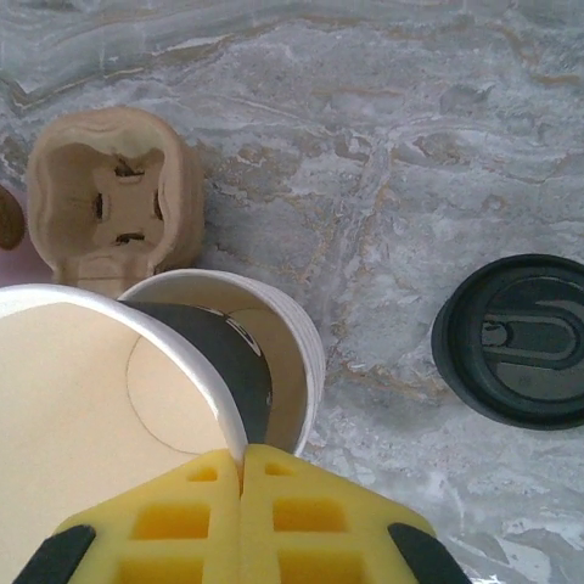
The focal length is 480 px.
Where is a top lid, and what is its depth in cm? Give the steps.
Position in the image: (527, 337)
Opposite edges: (527, 256), (527, 426)
Size in the image = 426 - 256 = 170 px
True size ≈ 8.6 cm
Depth = focal length × true size / size in the image = 480 × 8.6 / 170 = 24.3 cm
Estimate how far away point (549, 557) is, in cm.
30.0
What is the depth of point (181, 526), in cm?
7.2
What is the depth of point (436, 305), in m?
0.328
